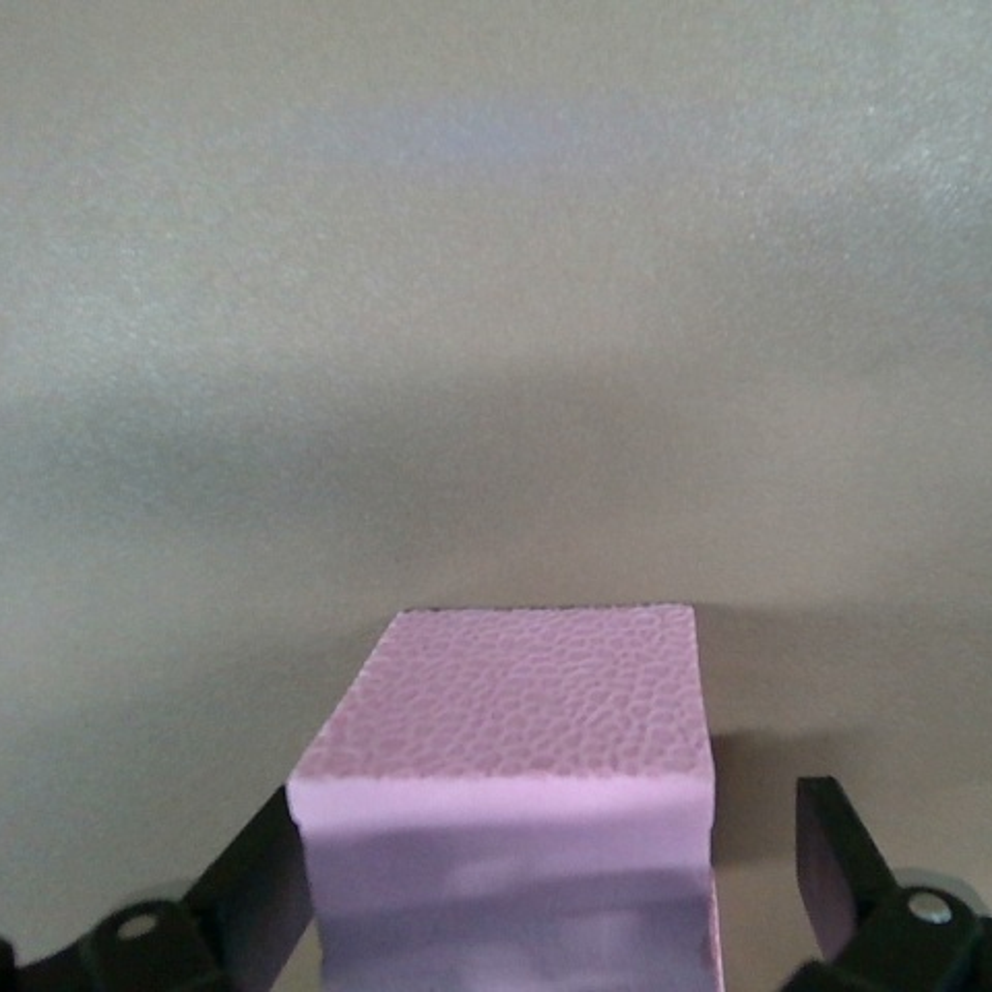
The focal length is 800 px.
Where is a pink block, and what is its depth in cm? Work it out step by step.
Position in the image: (503, 790)
Endpoints: (292, 806), (712, 798)
Size in the image = √((712 - 292)² + (806 - 798)²) = 420 px
True size ≈ 5.8 cm
Distance from the camera = focal length × true size / size in the image = 800 × 5.8 / 420 = 11.0 cm
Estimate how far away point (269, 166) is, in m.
0.143
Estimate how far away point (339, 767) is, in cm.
11.2
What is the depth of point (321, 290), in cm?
14.8
